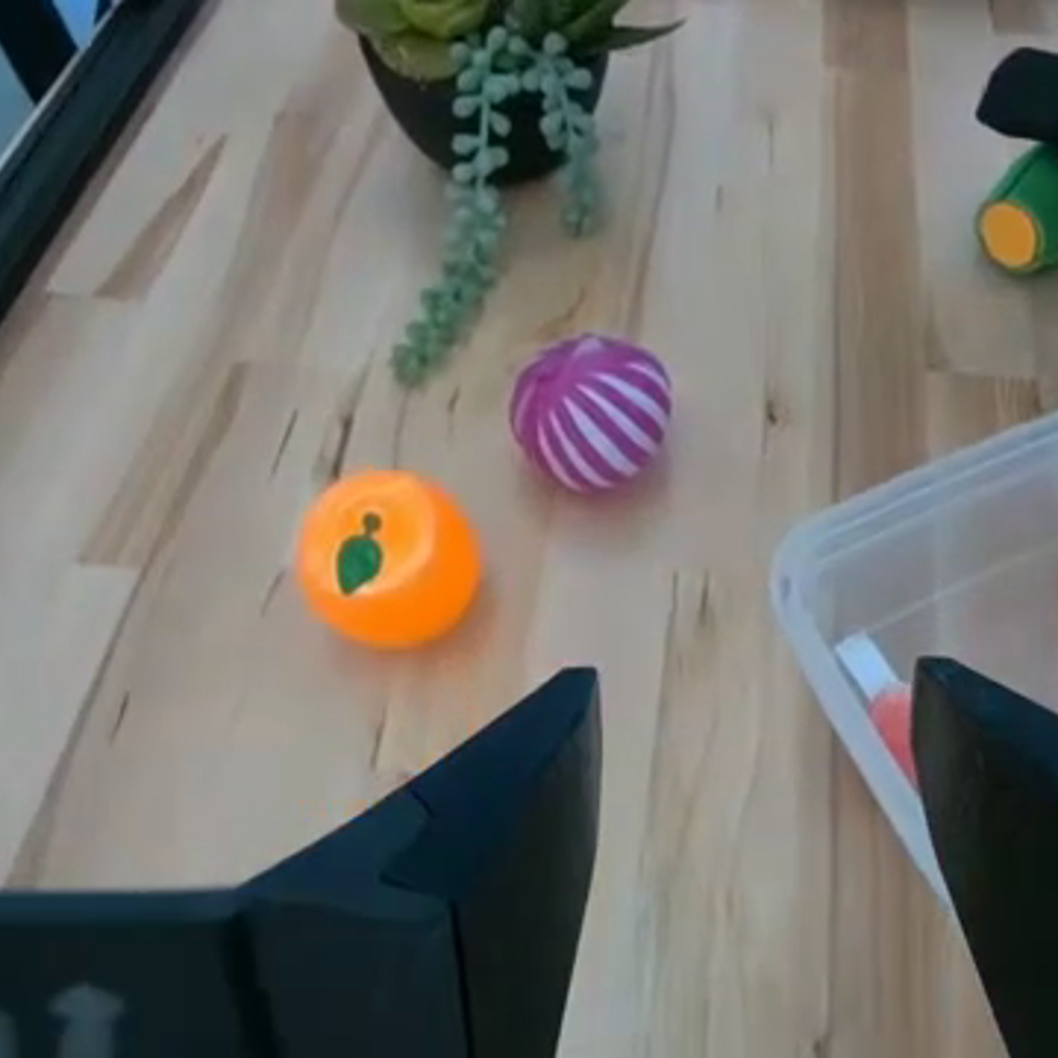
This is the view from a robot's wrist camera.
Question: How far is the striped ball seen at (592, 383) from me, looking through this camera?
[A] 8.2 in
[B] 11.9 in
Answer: B

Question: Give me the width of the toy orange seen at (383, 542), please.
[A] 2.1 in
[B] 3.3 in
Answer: A

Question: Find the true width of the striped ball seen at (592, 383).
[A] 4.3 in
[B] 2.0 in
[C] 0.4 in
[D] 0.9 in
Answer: B

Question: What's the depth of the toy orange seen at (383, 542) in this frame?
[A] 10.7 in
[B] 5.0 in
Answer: A

